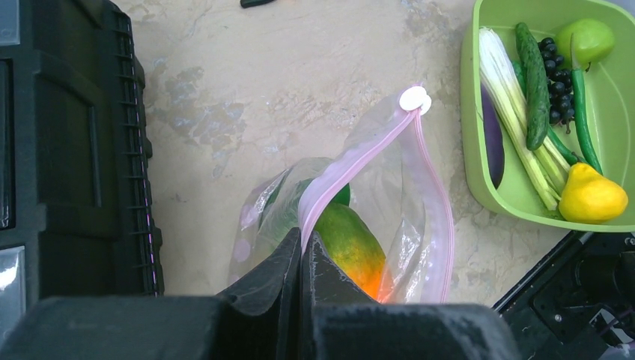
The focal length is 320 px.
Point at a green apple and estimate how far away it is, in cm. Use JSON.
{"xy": [594, 40], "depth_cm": 48.6}
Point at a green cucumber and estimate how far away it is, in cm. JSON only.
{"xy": [538, 105], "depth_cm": 45.8}
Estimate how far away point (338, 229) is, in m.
0.275
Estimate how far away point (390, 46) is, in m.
0.520
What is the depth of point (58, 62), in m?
0.253
